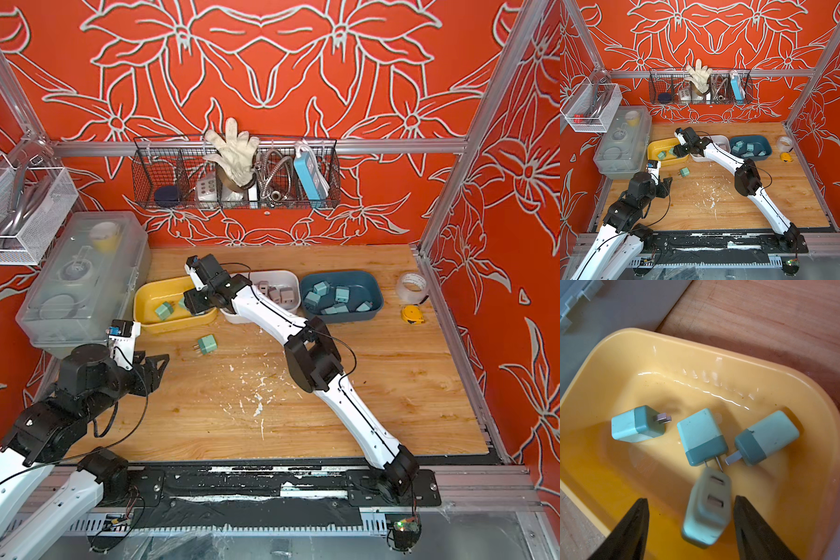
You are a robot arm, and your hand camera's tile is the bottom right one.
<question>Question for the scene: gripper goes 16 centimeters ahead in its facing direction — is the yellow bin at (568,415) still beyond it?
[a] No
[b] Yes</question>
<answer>a</answer>
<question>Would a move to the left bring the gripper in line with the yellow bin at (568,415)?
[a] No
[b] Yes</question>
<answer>b</answer>
